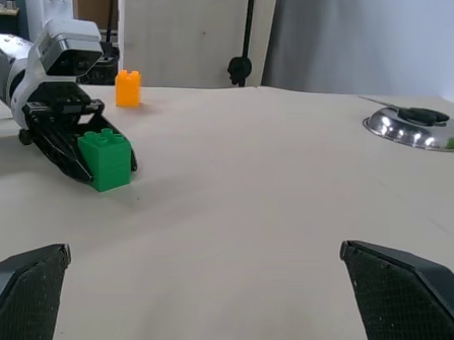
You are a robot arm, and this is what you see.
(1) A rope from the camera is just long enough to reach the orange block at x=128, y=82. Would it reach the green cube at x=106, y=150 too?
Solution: yes
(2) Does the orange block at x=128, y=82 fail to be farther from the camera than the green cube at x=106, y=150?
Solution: no
